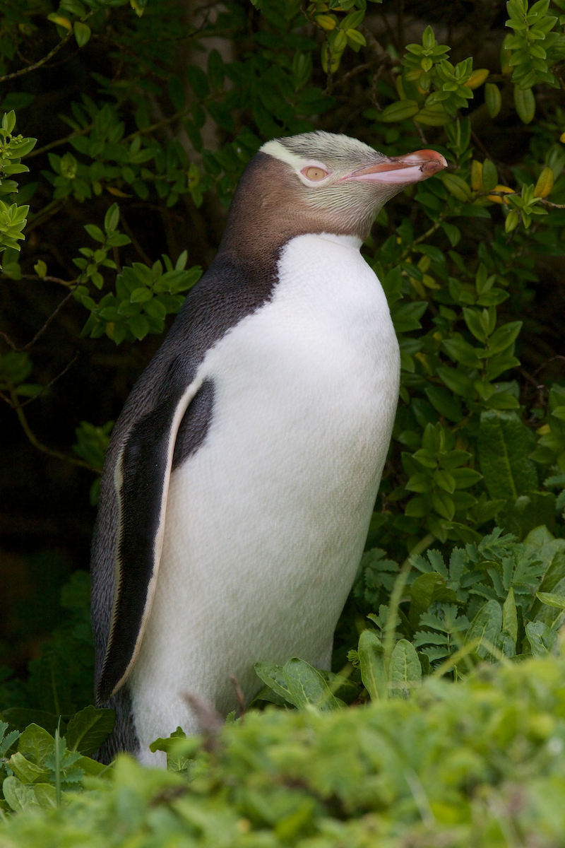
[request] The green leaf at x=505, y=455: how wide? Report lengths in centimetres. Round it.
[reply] 4 centimeters
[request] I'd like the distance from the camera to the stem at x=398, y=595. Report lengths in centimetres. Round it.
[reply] 88 centimeters
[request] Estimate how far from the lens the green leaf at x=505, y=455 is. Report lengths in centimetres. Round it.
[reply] 119 centimeters
